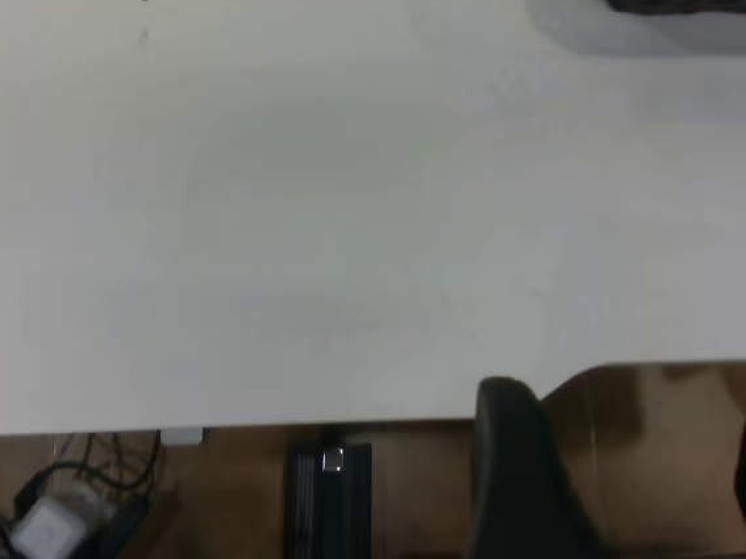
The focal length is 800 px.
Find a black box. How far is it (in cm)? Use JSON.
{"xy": [328, 495], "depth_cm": 115.1}
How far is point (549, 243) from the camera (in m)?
0.423
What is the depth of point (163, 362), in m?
0.403
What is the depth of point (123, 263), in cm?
41.5
